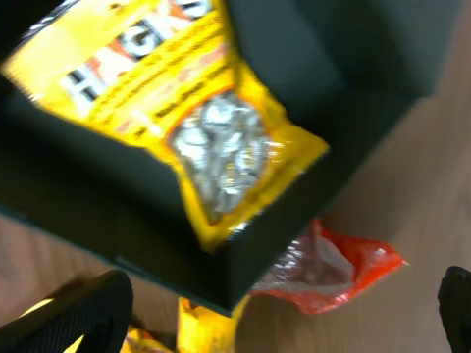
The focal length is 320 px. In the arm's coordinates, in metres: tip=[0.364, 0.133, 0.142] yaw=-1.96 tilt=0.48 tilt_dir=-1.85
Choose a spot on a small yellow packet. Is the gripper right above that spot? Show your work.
Small yellow packet: pixel (131, 68)
Going straight down, the gripper lands at: (193, 168)
Offset right in the picture: about -0.025 m
Offset up in the picture: about 0.058 m
Picture right, in the arm's axes = (cos(yaw), sin(yaw)) = (cos(-1.96), sin(-1.96)) = (-0.379, -0.925)
Picture up, in the arm's axes = (-sin(yaw), cos(yaw)) = (0.925, -0.379)
Move = offset right * picture right + offset up * picture up = -0.025 * (-0.379, -0.925) + 0.058 * (0.925, -0.379) = (0.063, 0.001) m
Goal = tip + move = (0.364, 0.133) + (0.063, 0.001) = (0.427, 0.134) m
Distance to move = sqrt(0.063^2 + 0.001^2) = 0.063 m
Lined up (within 0.02 m)? 0.063 >= 0.02, so no
